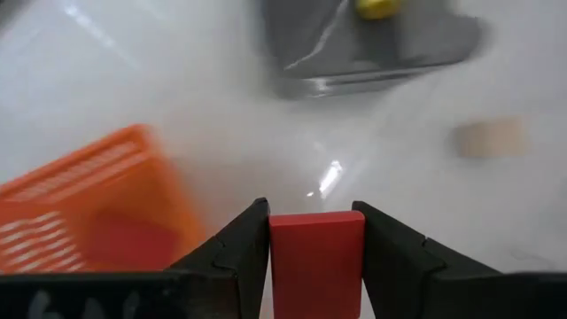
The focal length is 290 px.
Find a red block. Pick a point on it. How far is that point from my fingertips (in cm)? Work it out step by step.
Where the fingertips would meet: pixel (312, 212), depth ≈ 11.0 cm
Red block: pixel (316, 260), depth ≈ 8.4 cm
Forward = object depth − fingertip depth = 8.4 − 11.0 = -2.6 cm
Right of the fingertips ≈ -0.1 cm
Down from the fingertips ≈ 1.0 cm
Total distance = √(forward² + right² + down²) = √((-2.6)² + (-0.1)² + 1.0²) = 2.8 cm
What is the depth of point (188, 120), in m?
0.231
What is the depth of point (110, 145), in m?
0.173
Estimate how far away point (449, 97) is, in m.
0.252
